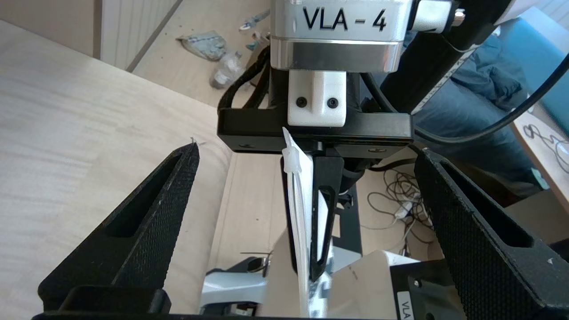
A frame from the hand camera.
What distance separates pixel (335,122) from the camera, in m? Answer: 0.142 m
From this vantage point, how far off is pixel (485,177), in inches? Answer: 70.8 in
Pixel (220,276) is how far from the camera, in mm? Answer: 787 mm
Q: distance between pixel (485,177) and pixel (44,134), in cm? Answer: 213.0 cm
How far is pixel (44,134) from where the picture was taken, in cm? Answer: 26.5 cm
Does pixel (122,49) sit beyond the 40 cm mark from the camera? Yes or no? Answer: yes
